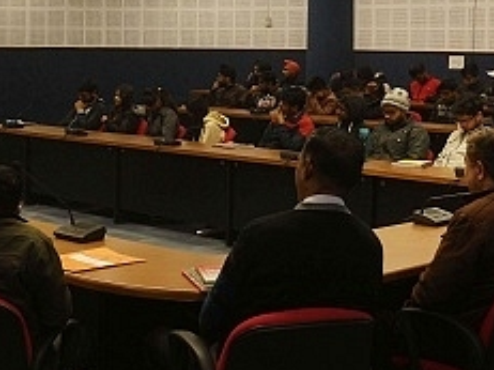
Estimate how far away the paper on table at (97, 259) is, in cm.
385.3
